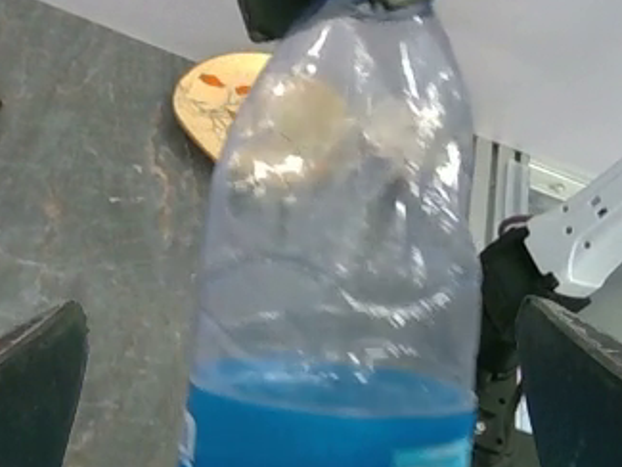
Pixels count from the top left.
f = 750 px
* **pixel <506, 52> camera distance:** 82 centimetres
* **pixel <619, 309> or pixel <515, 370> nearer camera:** pixel <515, 370>
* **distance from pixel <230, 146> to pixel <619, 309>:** 73 centimetres
